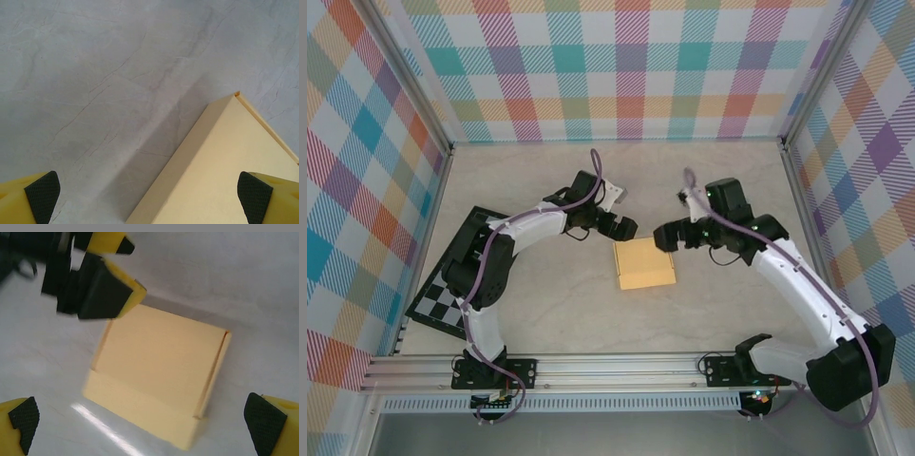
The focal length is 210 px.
Robot, how far are your fingertips from the whole box at (158, 365)? Tell me briefly.
The fingertips are 16.1 cm from the whole box at (158, 365).
